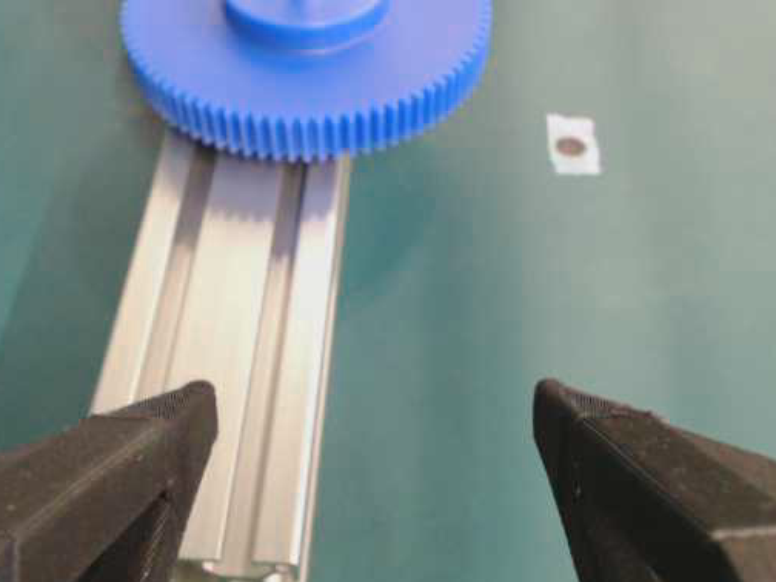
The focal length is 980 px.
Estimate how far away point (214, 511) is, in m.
0.247
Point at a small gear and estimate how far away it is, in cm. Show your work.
Location: (285, 80)
Edge pixels: (139, 80), (478, 80)
Apparent span = 478 − 139 = 339 px
Physical span ≈ 10.8 cm
Distance from the camera = focal length × physical span ÷ apparent span = 980 × 10.8 ÷ 339 = 31.2 cm
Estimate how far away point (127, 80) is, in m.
0.385
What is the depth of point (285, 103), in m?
0.296
